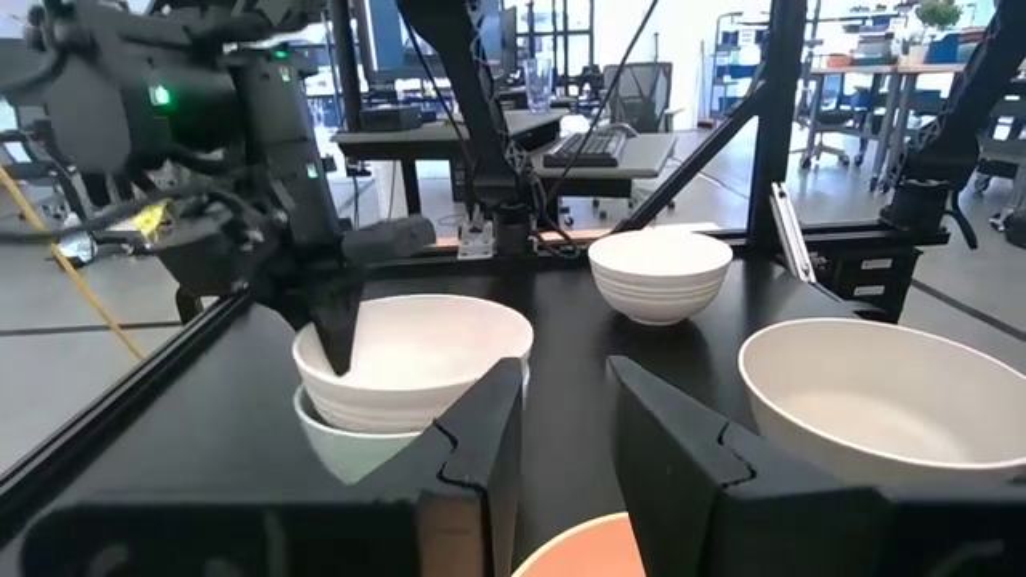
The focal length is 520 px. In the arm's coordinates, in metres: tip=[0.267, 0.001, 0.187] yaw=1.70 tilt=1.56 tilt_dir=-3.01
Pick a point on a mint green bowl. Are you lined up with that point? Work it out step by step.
Mint green bowl: pixel (345, 444)
Going straight down, the gripper lands: below the picture
Offset right in the picture: about -0.110 m
Offset up in the picture: about 0.137 m
Picture right, in the arm's axes = (cos(yaw), sin(yaw)) = (cos(1.70), sin(1.70)) = (-0.129, 0.992)
Picture up, in the arm's axes = (-sin(yaw), cos(yaw)) = (-0.992, -0.129)
Move = offset right * picture right + offset up * picture up = -0.110 * (-0.129, 0.992) + 0.137 * (-0.992, -0.129) = (-0.122, -0.127) m
New position = tip + move = (0.267, 0.001) + (-0.122, -0.127) = (0.145, -0.126) m
Length of the move = sqrt((-0.122)^2 + (-0.127)^2) = 0.176 m
Lined up (within 0.02 m)? 0.176 >= 0.02, so no
